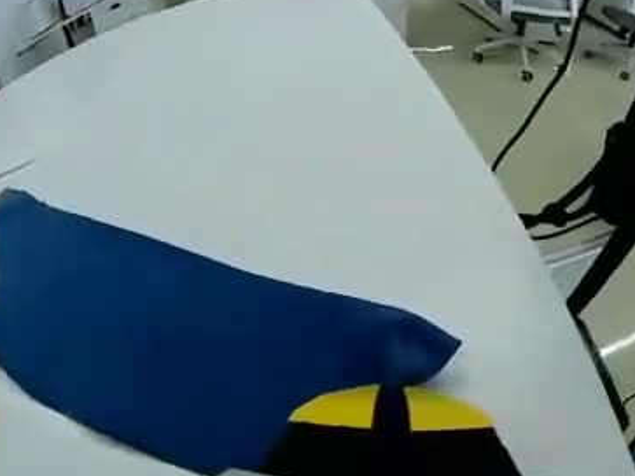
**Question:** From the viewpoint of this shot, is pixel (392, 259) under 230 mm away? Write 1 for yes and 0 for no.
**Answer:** 1

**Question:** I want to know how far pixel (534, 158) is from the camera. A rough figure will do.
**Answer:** 1243 mm

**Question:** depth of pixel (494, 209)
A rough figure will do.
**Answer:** 188 mm

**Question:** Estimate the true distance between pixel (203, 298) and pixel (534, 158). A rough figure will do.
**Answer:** 1437 mm

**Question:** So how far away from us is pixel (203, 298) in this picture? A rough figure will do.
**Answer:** 180 mm

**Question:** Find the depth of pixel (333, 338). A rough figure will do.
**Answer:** 150 mm

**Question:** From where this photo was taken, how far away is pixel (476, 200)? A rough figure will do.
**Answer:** 194 mm

